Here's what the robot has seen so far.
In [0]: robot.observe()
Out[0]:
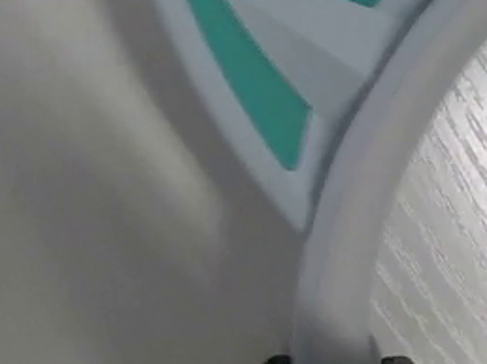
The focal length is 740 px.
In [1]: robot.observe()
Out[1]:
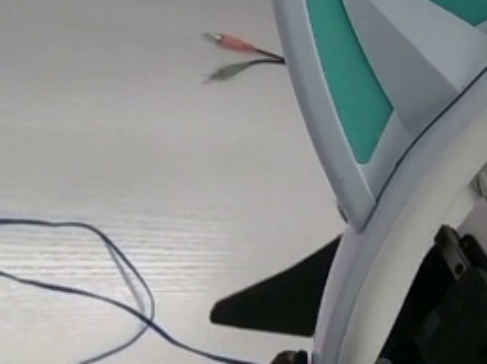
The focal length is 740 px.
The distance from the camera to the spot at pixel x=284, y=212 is 63.4 cm.
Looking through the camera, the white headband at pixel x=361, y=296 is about 11.7 cm away.
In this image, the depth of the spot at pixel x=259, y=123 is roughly 65.1 cm.
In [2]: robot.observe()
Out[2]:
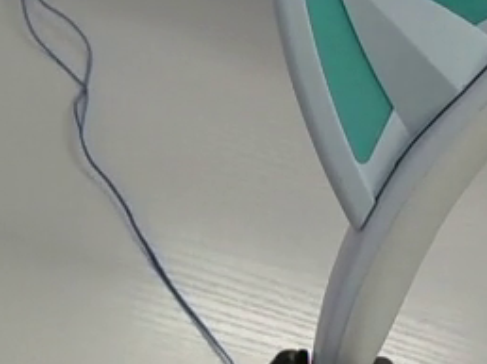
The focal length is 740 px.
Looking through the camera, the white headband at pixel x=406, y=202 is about 11.4 cm away.
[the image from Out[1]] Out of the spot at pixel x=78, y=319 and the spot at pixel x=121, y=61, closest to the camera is the spot at pixel x=78, y=319.
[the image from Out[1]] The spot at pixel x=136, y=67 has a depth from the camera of 60.6 cm.
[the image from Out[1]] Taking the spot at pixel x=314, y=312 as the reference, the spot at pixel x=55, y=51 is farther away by 19.1 cm.
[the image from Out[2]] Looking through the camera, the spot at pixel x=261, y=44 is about 47.6 cm away.
